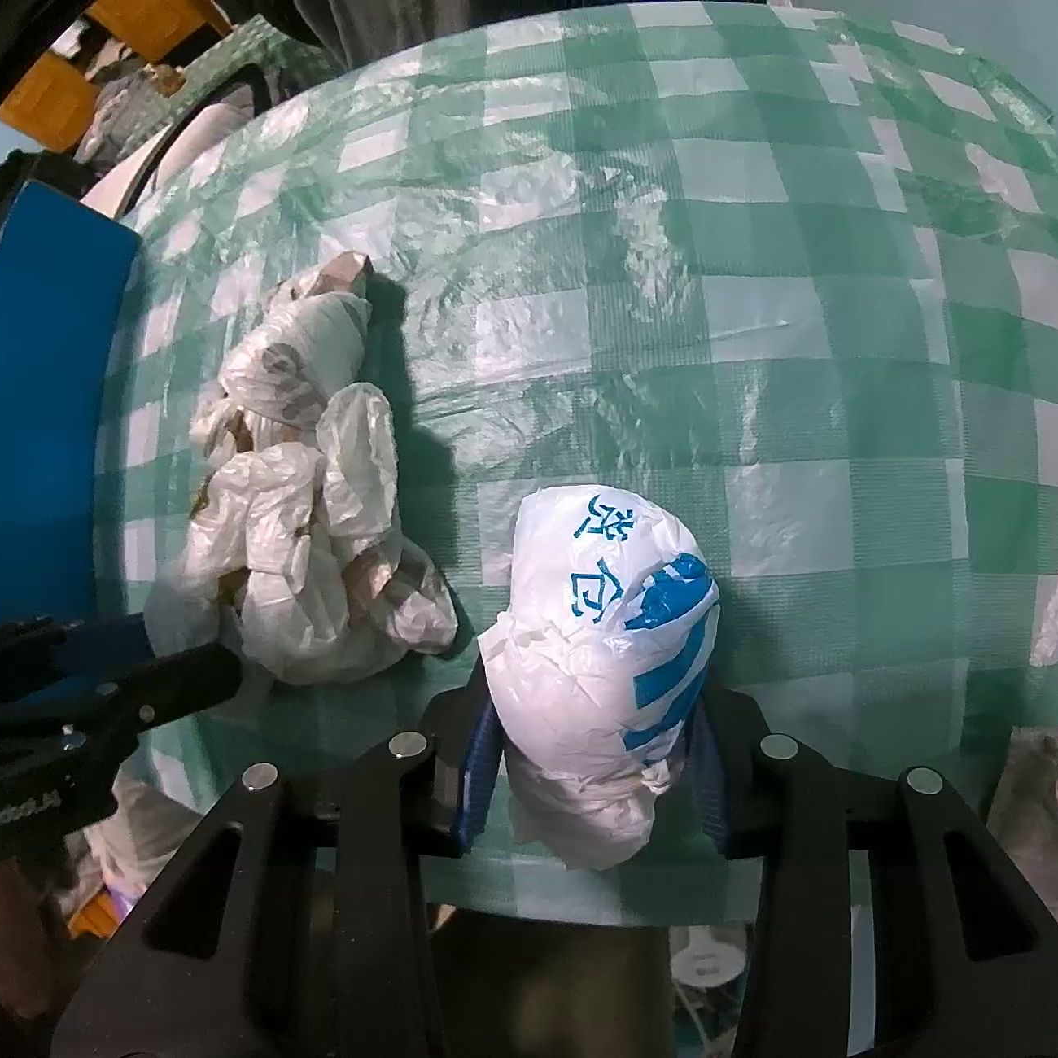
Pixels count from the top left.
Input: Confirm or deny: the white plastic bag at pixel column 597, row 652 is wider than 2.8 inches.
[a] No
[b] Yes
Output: [a]
